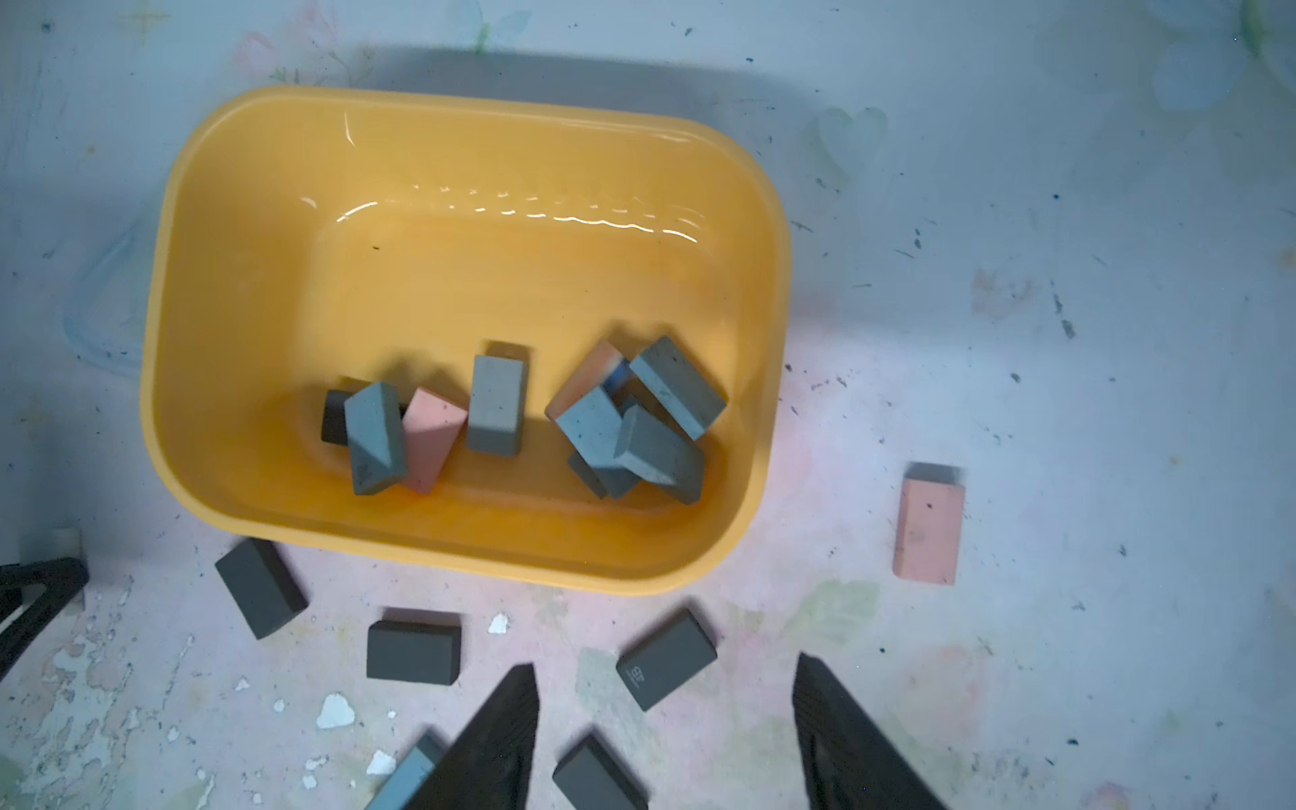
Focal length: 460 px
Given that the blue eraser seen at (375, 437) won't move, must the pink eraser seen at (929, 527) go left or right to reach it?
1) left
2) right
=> 1) left
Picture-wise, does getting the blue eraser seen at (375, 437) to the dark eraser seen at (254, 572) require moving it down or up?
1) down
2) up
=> 1) down
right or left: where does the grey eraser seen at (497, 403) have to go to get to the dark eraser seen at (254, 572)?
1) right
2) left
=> 2) left
